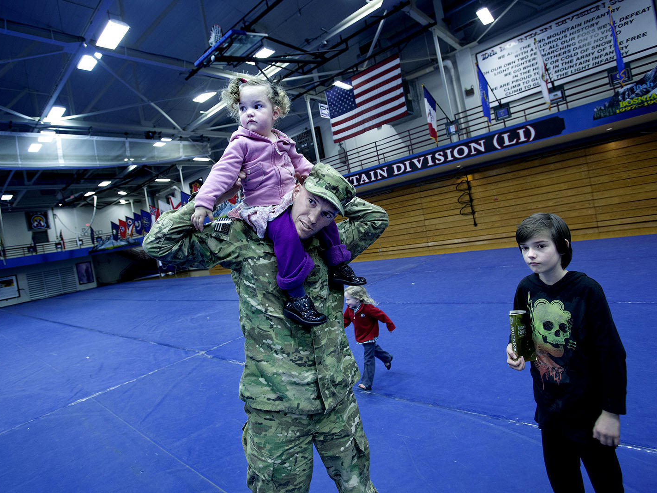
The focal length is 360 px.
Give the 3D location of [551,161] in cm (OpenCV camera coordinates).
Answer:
(756, -288, 1242)

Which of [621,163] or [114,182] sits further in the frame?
[114,182]

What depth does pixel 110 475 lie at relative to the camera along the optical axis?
3130mm

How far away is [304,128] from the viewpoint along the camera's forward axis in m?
20.2

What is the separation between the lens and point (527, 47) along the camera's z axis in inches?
503

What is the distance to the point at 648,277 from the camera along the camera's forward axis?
612cm

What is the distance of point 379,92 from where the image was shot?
12.7 m

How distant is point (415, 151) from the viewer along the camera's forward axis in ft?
52.5

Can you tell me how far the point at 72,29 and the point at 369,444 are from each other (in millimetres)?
13407

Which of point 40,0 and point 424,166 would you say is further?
point 424,166

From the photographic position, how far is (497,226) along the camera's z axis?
1379cm

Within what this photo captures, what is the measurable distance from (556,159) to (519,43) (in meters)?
4.42

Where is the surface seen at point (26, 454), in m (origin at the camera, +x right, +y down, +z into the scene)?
(-3.18, 2.19, 3.69)

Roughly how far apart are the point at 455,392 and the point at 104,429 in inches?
153

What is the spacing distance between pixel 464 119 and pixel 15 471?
1597 cm

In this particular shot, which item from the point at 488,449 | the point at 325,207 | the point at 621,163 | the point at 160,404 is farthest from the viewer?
the point at 621,163

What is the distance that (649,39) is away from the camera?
10852 mm

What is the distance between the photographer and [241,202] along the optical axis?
1630 millimetres

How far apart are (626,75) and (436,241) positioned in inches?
308

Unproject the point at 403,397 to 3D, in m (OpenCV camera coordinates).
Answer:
(0.77, 1.55, 3.71)

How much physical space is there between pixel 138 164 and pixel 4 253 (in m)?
16.8

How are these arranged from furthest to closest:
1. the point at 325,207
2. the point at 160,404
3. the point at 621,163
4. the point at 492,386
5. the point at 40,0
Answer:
the point at 621,163 → the point at 40,0 → the point at 160,404 → the point at 492,386 → the point at 325,207

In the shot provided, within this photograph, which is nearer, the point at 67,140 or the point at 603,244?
the point at 603,244
